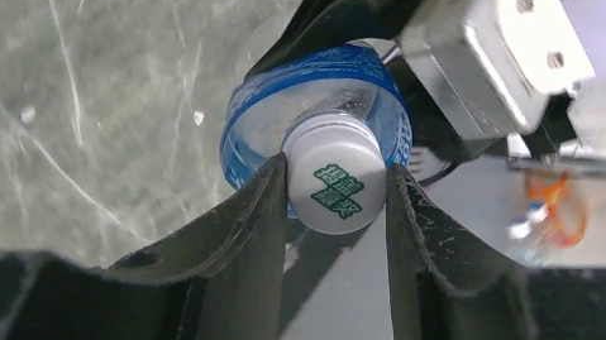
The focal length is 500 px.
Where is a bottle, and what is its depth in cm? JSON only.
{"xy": [328, 108], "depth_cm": 16.0}
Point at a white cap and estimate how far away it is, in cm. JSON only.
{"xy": [335, 167], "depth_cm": 13.6}
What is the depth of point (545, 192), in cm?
83.5
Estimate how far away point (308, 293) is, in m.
0.043
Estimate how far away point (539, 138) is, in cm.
14.8
